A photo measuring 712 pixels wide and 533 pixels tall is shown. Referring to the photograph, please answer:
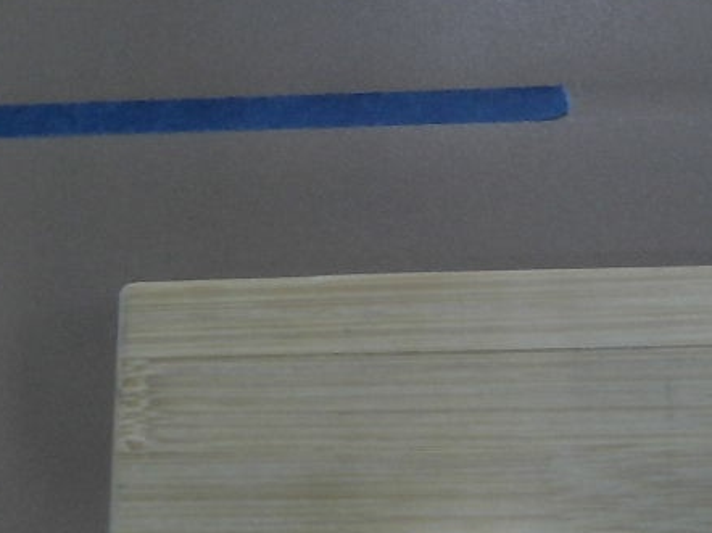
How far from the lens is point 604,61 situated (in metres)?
0.207

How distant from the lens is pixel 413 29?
0.213 meters

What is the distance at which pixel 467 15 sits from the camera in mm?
212

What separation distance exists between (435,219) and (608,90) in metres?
0.061

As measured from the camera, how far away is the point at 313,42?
0.706 feet

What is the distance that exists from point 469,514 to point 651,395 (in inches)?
2.06

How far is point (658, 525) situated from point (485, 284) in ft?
0.228

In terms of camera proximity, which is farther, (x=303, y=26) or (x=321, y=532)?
(x=303, y=26)

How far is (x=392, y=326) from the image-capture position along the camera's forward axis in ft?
0.608

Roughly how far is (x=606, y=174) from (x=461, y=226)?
0.042 meters

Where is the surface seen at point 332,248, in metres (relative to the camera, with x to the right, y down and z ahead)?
(-0.006, -0.005, 0.206)

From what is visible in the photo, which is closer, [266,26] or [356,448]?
[356,448]

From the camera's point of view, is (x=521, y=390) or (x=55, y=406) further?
(x=55, y=406)

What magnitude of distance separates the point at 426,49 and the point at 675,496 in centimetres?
13.5

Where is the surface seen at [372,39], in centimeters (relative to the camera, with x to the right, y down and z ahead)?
(0.5, -6.5, 21.4)

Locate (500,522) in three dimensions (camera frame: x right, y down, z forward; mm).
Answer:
(34, 61, 176)

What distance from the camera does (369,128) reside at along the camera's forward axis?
210 mm

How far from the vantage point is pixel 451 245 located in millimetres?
203

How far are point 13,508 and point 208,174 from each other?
0.339 feet

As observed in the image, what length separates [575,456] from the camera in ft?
0.578

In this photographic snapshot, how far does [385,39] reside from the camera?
0.701 feet
